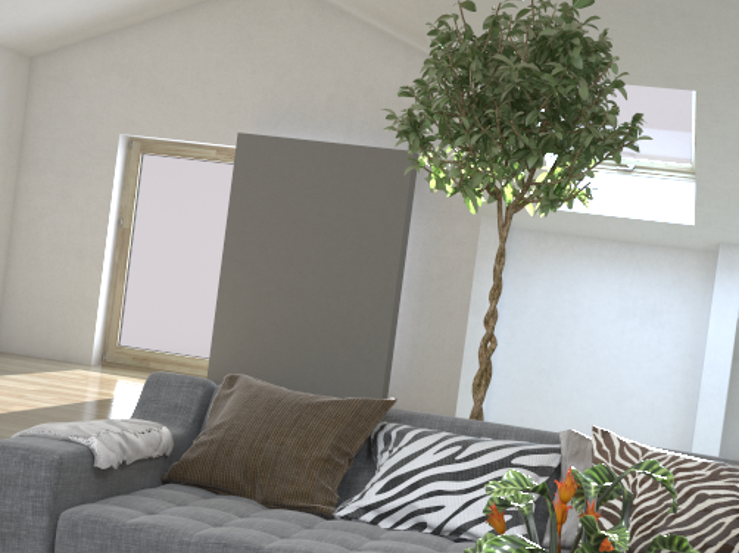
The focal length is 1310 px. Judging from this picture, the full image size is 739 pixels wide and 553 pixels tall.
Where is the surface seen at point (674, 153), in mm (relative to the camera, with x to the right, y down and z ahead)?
(2228, -896, 9441)

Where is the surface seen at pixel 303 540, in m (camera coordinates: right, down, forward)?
(-0.15, 0.62, 3.07)

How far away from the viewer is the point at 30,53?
40.9ft

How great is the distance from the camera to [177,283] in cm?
1229

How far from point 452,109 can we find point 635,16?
149 inches

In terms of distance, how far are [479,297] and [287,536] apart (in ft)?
23.4

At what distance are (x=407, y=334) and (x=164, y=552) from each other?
8.41 m

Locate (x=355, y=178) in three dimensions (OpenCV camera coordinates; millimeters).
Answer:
(-112, -835, 11297)

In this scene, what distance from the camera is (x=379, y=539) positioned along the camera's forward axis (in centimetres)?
328

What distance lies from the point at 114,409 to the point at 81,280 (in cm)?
367

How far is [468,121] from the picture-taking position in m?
3.90

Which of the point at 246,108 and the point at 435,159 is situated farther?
the point at 246,108

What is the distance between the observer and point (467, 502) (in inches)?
131

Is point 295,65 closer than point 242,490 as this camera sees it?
No

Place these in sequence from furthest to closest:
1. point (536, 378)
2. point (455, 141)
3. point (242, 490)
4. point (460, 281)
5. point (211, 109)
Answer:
point (211, 109), point (460, 281), point (536, 378), point (455, 141), point (242, 490)

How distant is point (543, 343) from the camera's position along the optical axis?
1023cm

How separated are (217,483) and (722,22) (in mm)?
4773

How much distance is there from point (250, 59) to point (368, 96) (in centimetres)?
116

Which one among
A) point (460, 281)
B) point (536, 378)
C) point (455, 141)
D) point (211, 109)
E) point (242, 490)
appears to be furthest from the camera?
point (211, 109)

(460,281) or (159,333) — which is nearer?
(460,281)

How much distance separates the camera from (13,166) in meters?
12.5

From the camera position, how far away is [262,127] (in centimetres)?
1190

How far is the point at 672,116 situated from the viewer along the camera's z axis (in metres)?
8.99
